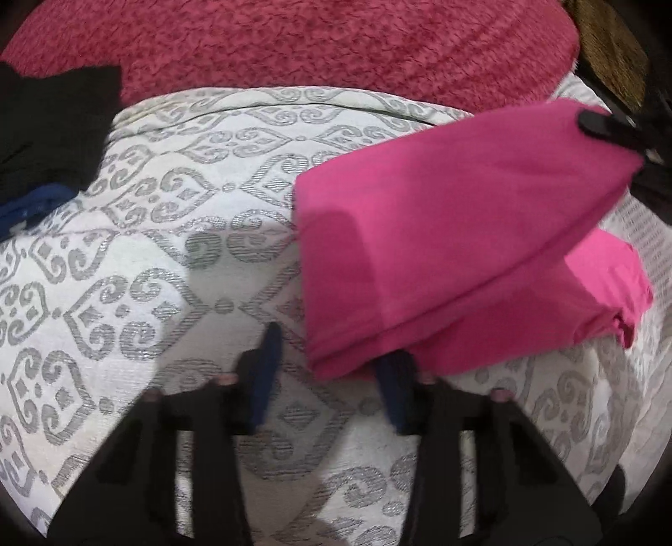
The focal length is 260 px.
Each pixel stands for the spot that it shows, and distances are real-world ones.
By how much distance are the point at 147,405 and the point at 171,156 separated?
233mm

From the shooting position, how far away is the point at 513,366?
0.13 meters

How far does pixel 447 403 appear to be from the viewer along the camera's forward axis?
65 mm

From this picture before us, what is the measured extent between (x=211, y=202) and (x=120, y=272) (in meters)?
0.09

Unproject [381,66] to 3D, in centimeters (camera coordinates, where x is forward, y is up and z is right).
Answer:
(27.3, 28.2, 7.9)

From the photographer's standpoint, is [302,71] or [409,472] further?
[302,71]

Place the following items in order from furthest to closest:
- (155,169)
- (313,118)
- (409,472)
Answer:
(313,118) > (155,169) > (409,472)

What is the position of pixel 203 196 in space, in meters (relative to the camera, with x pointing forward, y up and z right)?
(0.188, 0.058, -0.099)

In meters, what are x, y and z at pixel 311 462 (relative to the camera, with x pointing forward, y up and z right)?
(0.093, -0.088, -0.006)

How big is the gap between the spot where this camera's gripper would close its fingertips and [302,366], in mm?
20

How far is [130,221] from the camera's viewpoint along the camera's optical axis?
166 mm

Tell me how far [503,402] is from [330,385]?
3.19 inches

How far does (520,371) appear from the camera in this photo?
125 millimetres

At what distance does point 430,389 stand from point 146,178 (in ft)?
0.87

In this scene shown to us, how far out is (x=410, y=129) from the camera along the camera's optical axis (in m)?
0.27

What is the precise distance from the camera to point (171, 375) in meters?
0.11

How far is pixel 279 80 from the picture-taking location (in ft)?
0.90

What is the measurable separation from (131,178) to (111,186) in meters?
0.03

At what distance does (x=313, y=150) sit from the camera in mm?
226

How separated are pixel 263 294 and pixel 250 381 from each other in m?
0.07

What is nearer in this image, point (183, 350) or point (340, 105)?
point (183, 350)

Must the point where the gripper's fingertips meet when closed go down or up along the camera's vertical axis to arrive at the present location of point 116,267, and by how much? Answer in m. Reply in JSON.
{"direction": "up", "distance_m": 0.035}

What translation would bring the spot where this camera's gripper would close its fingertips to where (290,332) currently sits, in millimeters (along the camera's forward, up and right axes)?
(3, 1, -18)

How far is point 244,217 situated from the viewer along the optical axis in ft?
0.59

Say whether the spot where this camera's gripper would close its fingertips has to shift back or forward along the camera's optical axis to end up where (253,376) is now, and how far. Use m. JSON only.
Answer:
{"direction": "back", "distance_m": 0.049}

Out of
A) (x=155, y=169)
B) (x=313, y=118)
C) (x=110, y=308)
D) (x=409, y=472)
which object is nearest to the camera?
(x=409, y=472)

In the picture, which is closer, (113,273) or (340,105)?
(113,273)
